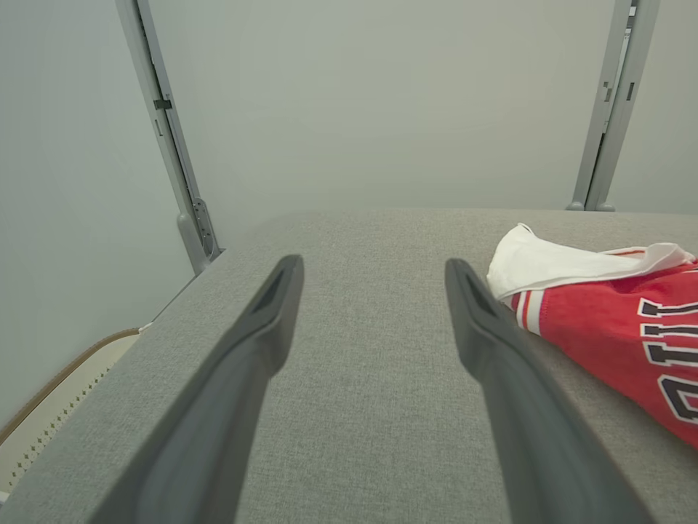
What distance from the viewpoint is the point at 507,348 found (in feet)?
0.243

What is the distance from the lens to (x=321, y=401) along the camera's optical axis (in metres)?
0.249

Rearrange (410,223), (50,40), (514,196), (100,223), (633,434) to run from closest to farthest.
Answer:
(633,434), (410,223), (50,40), (100,223), (514,196)

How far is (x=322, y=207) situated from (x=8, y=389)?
2.238ft

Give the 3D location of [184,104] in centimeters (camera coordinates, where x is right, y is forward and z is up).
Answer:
(-40.2, 86.1, 38.4)

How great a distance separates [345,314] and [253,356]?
0.802ft

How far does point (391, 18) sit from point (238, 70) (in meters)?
0.358

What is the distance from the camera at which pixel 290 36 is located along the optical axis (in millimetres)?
744

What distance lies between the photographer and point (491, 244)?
0.394m

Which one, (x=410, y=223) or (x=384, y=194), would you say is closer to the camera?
(x=410, y=223)

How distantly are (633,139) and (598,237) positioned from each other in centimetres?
51.7

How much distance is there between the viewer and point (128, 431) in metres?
0.249

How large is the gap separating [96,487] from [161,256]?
664 millimetres

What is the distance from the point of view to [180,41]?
30.90 inches

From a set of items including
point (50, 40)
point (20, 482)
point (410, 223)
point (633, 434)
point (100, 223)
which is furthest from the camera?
point (100, 223)

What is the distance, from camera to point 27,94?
1.639 feet

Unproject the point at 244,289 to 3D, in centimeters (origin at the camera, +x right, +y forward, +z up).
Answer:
(-10.9, 37.8, -2.8)

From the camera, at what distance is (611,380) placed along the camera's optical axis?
219 millimetres

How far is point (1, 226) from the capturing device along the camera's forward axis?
479mm

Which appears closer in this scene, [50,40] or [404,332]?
[404,332]

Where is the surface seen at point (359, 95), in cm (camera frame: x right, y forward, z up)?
(2.3, 78.2, 37.2)

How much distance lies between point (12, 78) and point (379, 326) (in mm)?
611

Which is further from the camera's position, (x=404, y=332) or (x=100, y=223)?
(x=100, y=223)
